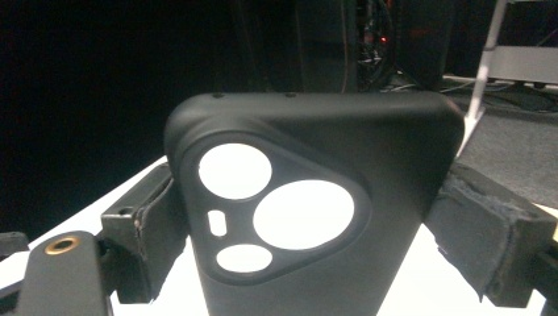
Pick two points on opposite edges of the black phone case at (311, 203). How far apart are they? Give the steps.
Physical span: about 7.0 cm
Edge pixels: (185, 205), (431, 203)
Span in pixels = sqrt((431 - 185)^2 + (205 - 203)^2) = 246 px
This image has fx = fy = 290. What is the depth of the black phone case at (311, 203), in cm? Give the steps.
Distance = focal length * physical span / span in pixels = 290 * 7.0 / 246 = 8.3 cm
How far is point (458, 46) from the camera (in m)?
1.656
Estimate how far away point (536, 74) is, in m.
1.247
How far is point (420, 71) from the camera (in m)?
1.639
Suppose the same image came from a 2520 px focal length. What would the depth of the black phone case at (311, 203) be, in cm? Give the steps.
Distance = focal length * physical span / span in pixels = 2520 * 7.0 / 246 = 71.7 cm
